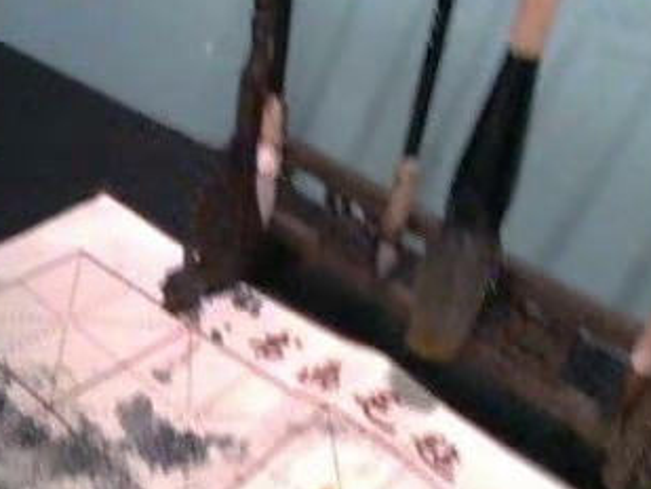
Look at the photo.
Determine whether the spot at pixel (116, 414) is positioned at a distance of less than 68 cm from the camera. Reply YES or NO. YES
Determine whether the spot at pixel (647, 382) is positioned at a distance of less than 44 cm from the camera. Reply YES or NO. YES
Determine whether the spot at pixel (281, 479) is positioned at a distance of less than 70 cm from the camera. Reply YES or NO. YES
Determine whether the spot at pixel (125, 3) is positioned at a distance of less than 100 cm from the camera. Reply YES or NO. YES
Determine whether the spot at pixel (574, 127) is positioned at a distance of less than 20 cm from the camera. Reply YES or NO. NO
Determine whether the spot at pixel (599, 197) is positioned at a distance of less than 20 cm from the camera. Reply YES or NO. NO
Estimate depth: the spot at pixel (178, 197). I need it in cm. The range from the camera to the spot at pixel (178, 197) is 57.5 cm.
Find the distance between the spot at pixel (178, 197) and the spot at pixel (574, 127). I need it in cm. distance from the spot at pixel (178, 197) to the spot at pixel (574, 127) is roughly 26.0 cm
